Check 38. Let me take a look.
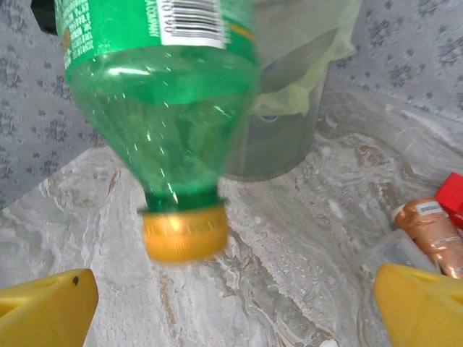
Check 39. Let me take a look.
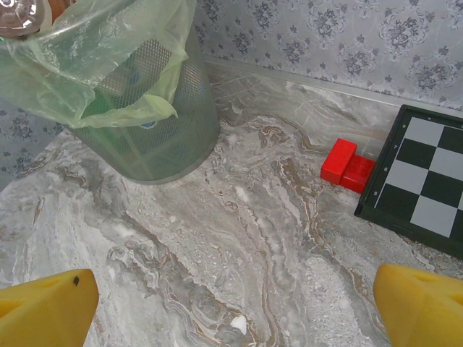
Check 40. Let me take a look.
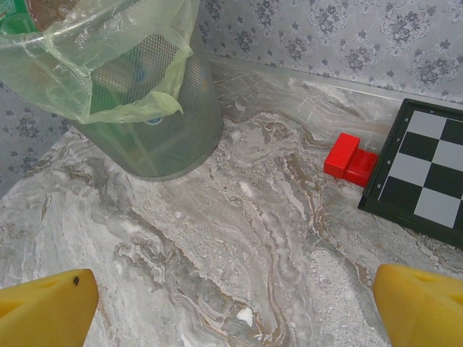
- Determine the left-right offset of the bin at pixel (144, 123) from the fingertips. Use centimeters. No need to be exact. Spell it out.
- Left eleven centimetres.
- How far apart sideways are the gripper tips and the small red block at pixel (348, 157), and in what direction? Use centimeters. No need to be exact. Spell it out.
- Right sixteen centimetres.
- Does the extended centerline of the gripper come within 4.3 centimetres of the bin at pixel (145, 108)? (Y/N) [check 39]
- N.
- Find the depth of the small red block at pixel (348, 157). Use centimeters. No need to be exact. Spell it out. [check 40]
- Forty centimetres.
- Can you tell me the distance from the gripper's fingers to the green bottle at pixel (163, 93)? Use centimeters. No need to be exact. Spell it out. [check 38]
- Six centimetres.
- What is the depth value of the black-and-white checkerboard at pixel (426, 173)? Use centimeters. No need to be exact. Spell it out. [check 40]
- Thirty-five centimetres.
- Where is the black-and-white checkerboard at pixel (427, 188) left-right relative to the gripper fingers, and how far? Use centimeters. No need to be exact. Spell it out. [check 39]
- Right twenty-four centimetres.
